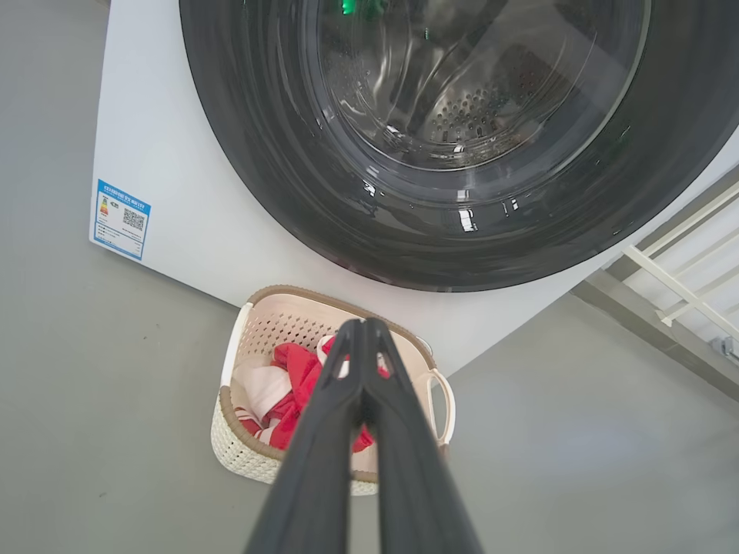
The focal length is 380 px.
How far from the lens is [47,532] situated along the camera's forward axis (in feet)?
1.065

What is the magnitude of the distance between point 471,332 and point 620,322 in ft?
3.555

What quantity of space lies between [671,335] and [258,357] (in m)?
1.481

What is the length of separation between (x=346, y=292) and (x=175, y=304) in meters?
0.248

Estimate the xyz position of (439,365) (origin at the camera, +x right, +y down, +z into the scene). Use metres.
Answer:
(0.111, 0.142, 0.609)

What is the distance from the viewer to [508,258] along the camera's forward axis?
0.408 m

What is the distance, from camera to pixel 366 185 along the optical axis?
0.398 m

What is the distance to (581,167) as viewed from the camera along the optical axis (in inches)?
13.93

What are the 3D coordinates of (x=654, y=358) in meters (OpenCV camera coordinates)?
(0.967, 0.279, 1.282)

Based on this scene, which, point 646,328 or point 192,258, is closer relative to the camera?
point 192,258

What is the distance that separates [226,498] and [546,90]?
0.539 meters

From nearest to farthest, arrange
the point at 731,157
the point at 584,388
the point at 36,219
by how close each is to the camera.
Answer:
the point at 731,157, the point at 36,219, the point at 584,388

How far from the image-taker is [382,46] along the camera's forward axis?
35.5cm

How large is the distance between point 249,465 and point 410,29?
439 mm

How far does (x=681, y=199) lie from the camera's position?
15.08 inches

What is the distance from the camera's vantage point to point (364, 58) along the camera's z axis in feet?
1.182

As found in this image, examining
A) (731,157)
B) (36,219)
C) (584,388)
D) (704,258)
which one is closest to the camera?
(731,157)

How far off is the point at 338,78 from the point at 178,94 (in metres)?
0.159

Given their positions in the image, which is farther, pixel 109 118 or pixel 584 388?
pixel 584 388

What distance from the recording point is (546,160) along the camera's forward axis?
0.385 m

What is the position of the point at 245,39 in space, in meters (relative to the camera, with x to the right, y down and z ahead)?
(-0.102, -0.197, 0.300)

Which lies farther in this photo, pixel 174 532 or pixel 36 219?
pixel 36 219

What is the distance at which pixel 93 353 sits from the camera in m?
0.440
